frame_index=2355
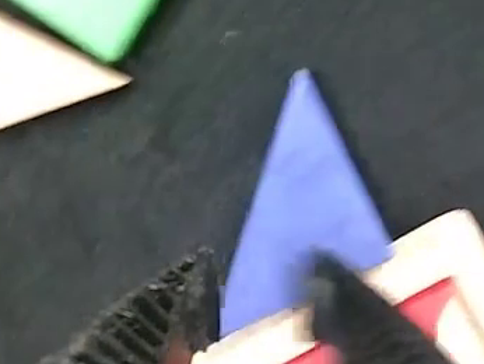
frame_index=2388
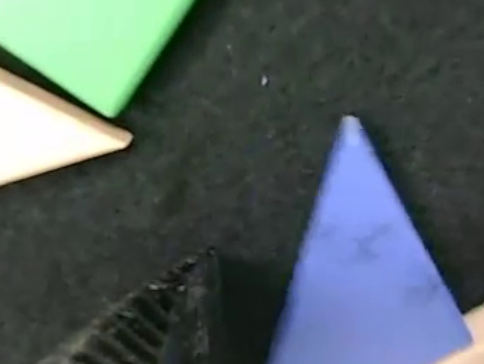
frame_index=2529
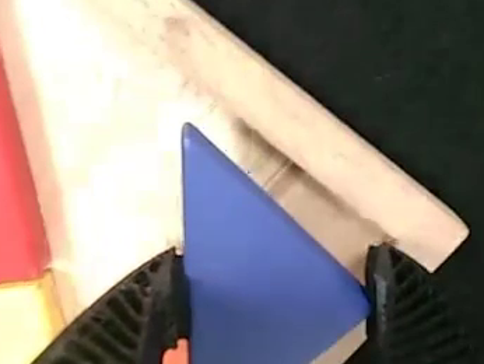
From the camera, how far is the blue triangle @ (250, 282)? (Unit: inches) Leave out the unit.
4.8
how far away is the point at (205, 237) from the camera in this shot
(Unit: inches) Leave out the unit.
4.7
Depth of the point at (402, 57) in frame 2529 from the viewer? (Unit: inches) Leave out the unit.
4.7
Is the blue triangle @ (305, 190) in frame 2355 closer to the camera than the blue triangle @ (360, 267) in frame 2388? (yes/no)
no
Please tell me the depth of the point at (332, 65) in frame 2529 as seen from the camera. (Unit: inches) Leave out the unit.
4.7
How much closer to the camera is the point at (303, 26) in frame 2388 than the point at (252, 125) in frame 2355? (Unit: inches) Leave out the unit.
1.7
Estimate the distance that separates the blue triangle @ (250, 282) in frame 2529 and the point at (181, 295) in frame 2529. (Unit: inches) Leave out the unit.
0.5
